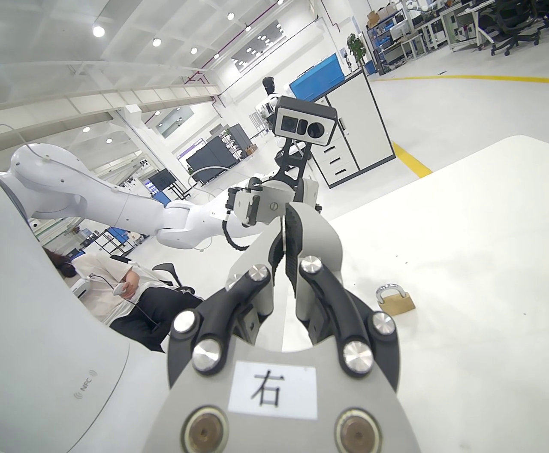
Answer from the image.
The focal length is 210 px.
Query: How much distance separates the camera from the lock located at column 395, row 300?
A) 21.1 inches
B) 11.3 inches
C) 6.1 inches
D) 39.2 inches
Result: B
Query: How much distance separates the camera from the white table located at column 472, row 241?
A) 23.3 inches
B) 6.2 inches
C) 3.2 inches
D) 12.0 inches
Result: D
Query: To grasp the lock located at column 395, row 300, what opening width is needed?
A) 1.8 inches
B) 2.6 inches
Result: A
